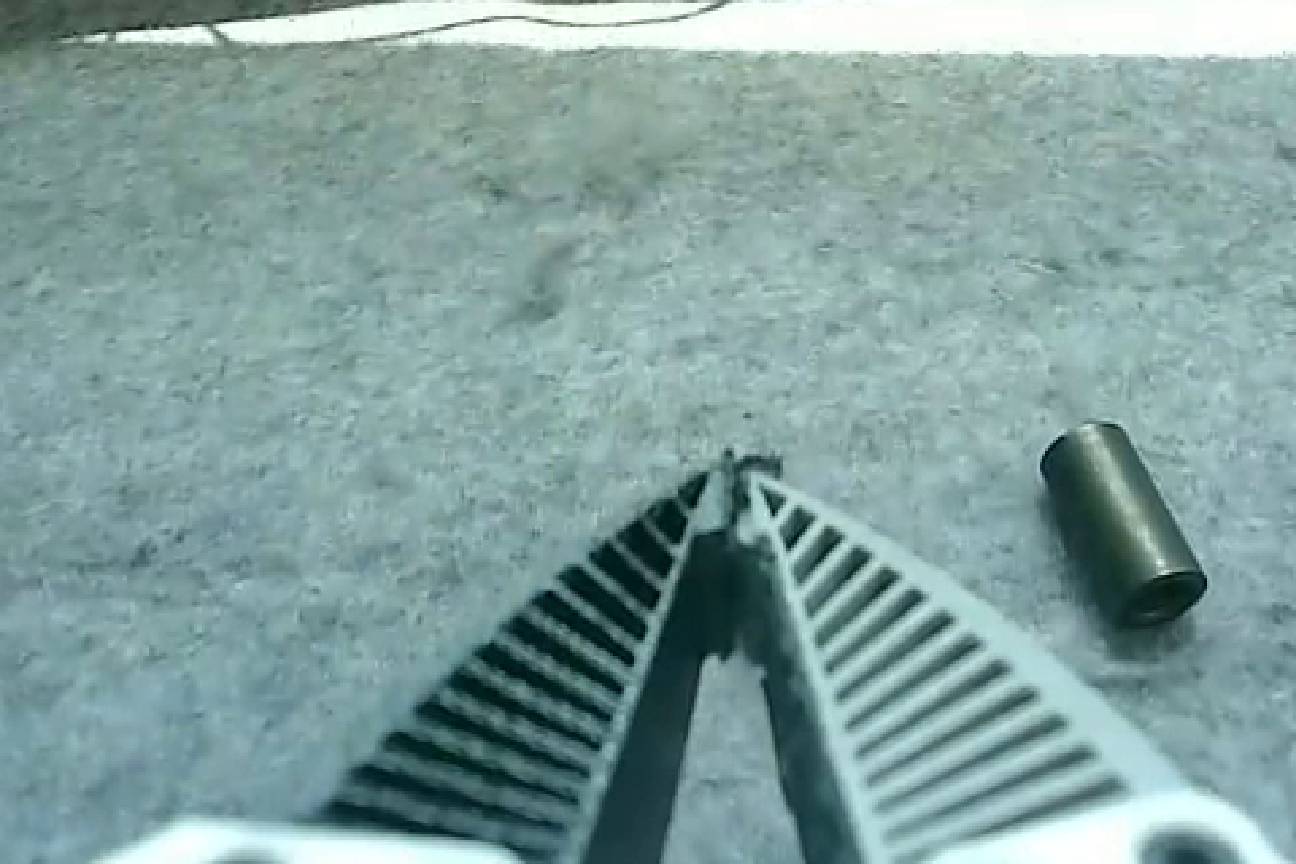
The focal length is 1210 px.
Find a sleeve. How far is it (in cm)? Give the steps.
Position in the image: (1127, 522)
Edge pixels: (1063, 436), (1167, 623)
Apparent span = sqrt((1167 - 1063)^2 + (623 - 436)^2) = 214 px
Real span ≈ 3.8 cm
Distance = focal length * real span / apparent span = 1210 * 3.8 / 214 = 21.5 cm
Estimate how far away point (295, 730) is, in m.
0.212
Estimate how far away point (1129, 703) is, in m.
0.208
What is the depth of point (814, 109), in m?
0.330
